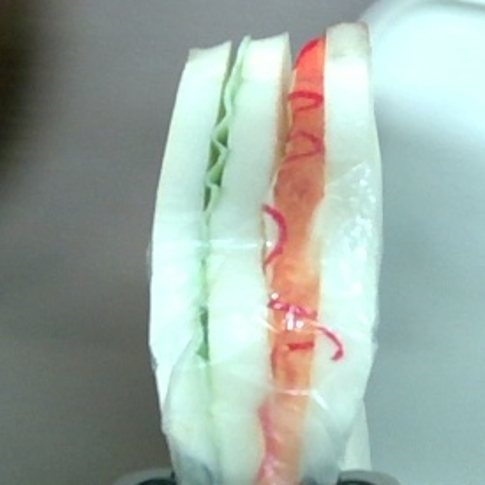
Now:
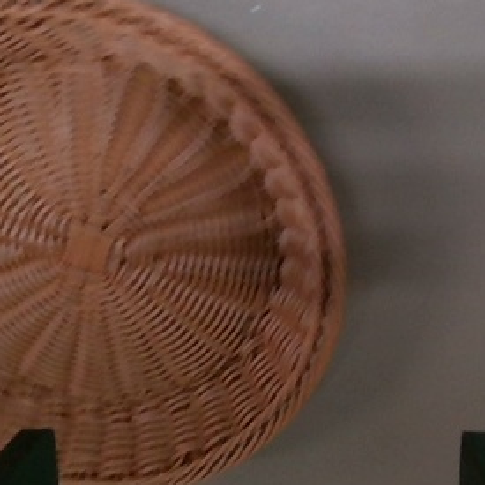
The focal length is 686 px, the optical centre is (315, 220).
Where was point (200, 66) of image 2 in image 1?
out of view
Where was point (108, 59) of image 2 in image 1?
out of view
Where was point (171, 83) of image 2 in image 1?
out of view
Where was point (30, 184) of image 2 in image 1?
out of view
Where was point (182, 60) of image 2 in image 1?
out of view
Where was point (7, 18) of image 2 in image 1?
out of view
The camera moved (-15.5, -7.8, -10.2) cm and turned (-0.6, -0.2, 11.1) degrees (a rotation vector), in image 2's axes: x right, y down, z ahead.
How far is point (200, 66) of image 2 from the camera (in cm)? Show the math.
In image 1: out of view, so can't triangulate
Estimated depth ≈ 31.9 cm
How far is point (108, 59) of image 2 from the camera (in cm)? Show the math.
In image 1: out of view, so can't triangulate
Estimated depth ≈ 36.6 cm
